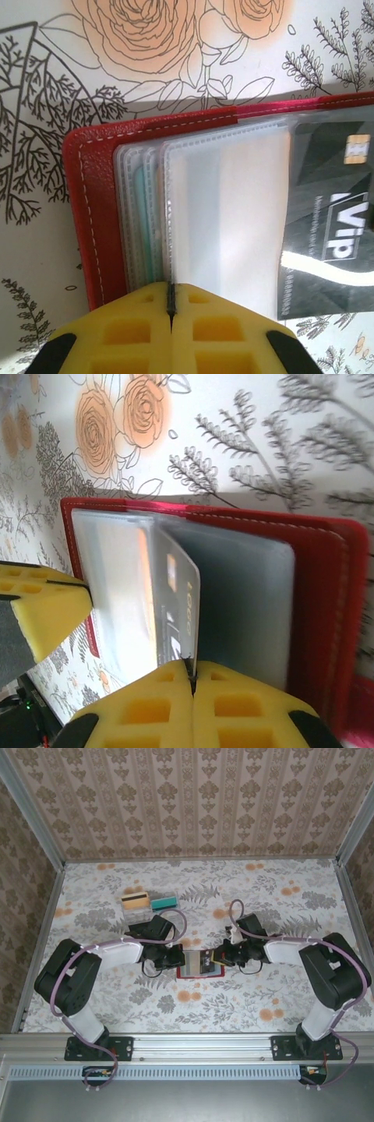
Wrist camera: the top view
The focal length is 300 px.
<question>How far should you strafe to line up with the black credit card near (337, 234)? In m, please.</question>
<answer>0.068 to the right</answer>
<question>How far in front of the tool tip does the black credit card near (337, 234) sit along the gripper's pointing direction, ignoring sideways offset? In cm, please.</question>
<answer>3.3</answer>
